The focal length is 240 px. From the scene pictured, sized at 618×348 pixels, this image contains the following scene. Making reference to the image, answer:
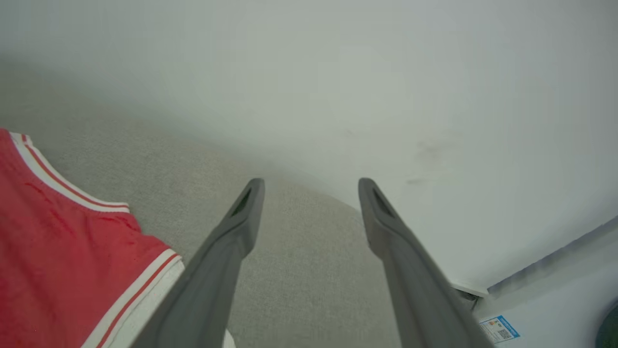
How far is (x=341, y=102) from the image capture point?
18.85 inches

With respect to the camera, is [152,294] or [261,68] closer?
[152,294]

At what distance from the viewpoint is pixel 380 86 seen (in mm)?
450

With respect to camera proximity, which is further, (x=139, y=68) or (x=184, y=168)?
(x=139, y=68)

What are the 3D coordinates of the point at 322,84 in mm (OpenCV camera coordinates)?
(28, -168, 463)

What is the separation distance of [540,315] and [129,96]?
50.36 inches

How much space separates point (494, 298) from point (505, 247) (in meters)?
0.28

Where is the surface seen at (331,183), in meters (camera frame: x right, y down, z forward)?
(0.062, 0.033, 0.607)

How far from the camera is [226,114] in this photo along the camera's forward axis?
20.81 inches

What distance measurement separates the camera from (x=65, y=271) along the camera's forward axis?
20.5 centimetres

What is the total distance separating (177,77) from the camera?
491 millimetres

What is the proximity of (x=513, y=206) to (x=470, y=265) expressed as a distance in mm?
267

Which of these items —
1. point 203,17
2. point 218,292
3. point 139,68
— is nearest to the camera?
point 218,292

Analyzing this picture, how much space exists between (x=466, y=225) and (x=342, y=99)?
1.613 feet

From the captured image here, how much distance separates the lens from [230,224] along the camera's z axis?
0.269 feet

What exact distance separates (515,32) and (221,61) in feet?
1.69

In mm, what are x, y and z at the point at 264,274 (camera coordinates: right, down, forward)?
(-52, 125, 284)

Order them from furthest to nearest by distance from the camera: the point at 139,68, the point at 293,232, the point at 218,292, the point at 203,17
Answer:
1. the point at 139,68
2. the point at 203,17
3. the point at 293,232
4. the point at 218,292

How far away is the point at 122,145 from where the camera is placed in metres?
0.34

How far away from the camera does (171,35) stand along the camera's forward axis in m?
0.44

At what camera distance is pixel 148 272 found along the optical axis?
23.2cm

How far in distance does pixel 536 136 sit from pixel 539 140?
1.4 cm
